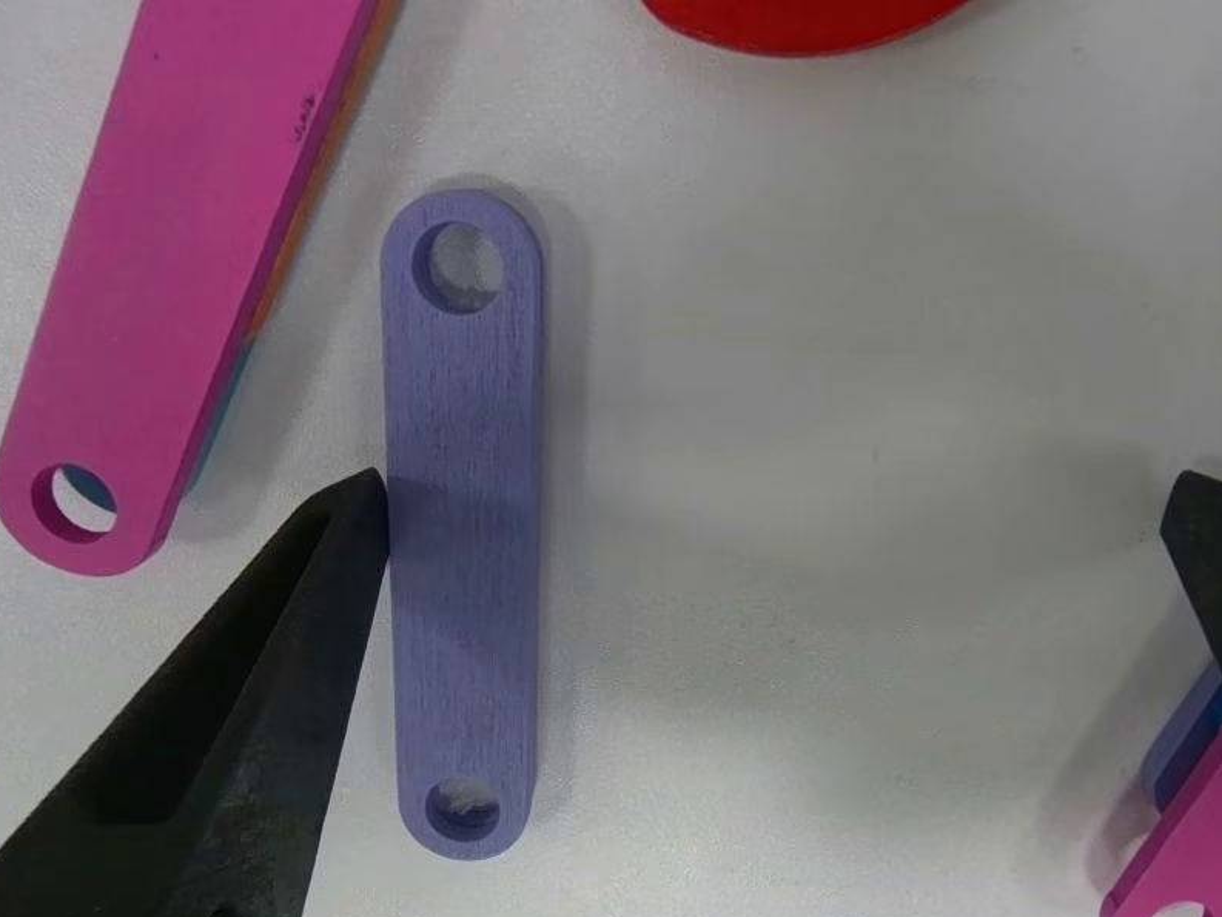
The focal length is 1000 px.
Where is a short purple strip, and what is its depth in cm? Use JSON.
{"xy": [464, 526], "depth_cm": 12.4}
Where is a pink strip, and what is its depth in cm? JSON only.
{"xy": [182, 262], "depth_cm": 10.9}
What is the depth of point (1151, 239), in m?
0.117
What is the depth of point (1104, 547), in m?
0.129
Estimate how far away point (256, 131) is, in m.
0.105
